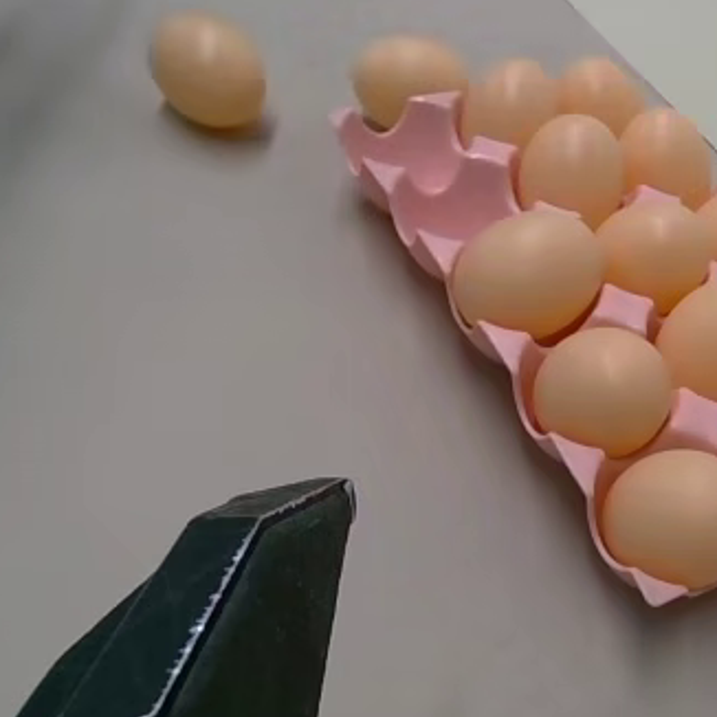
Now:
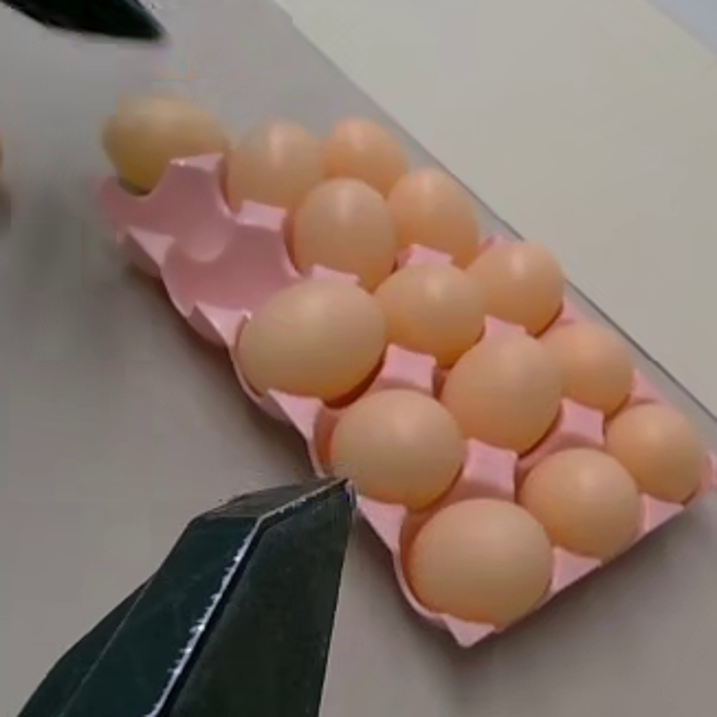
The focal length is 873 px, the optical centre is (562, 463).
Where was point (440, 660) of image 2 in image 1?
[628, 618]
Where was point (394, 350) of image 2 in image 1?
[610, 290]
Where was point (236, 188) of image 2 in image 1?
[470, 124]
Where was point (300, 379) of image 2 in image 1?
[510, 312]
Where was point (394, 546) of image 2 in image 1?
[589, 491]
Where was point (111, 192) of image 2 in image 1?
[353, 127]
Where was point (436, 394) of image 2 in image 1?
[650, 337]
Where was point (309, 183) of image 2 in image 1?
[540, 119]
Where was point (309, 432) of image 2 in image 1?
[514, 366]
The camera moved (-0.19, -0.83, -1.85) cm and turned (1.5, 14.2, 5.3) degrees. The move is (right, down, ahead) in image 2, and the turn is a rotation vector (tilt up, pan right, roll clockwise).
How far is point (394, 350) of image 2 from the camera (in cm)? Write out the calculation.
Match in image 1: (610, 290)
Lens distortion: small
Corrected for the turn = (610, 290) rotated by (-1.5, -14.2, -5.3) degrees = (377, 317)
Shift in y = 317 − 350 = -33 px
Pixels from centre = 317 − 463 = -146 px
Depth = (focal length × move down − pixels from centre × move ahead) ÷ shift = (873 × (-0.83) − (-146) × (-1.85)) ÷ (-33) = (-724.59 − 270.1) ÷ (-33) = -994.69 ÷ (-33) = 30.1 cm
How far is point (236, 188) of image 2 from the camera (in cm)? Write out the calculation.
Match in image 1: (470, 124)
Lens distortion: small
Corrected for the turn = (470, 124) rotated by (-1.5, -14.2, -5.3) degrees = (210, 150)
Shift in y = 150 − 188 = -38 px
Pixels from centre = 150 − 463 = -313 px
Depth = (focal length × move down − pixels from centre × move ahead) ÷ shift = (873 × (-0.83) − (-313) × (-1.85)) ÷ (-38) = (-724.59 − 579.05) ÷ (-38) = -1303.64 ÷ (-38) = 34.3 cm
